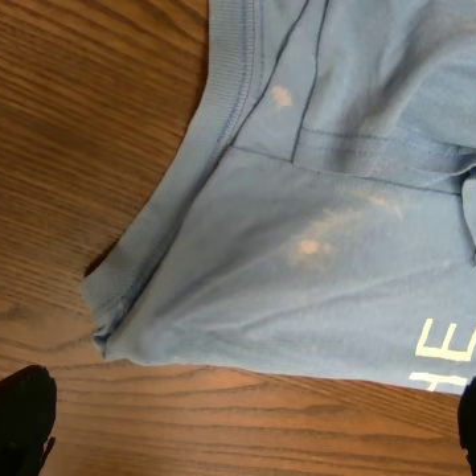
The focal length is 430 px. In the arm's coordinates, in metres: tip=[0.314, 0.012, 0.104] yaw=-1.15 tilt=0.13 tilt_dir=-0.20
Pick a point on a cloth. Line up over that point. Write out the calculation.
Cloth: pixel (405, 230)
Going straight down, the gripper lands at: (241, 231)
Error right in the image ≈ 0.077 m
Error up in the image ≈ -0.001 m
Image right, in the arm's axes = (cos(yaw), sin(yaw)) = (cos(-1.15), sin(-1.15)) = (0.408, -0.913)
Image up, in the arm's axes = (-sin(yaw), cos(yaw)) = (0.913, 0.408)
Move = error right × image right + error up × image up = 0.077 × (0.408, -0.913) + (-0.001) × (0.913, 0.408) = (0.031, -0.071) m
Goal = tip + move = (0.314, 0.012) + (0.031, -0.071) = (0.345, -0.059) m
Distance to move = √(0.031² + (-0.071)²) = 0.077 m
Lined up before the move (within 0.02 m)? 0.077 ≥ 0.02, so no
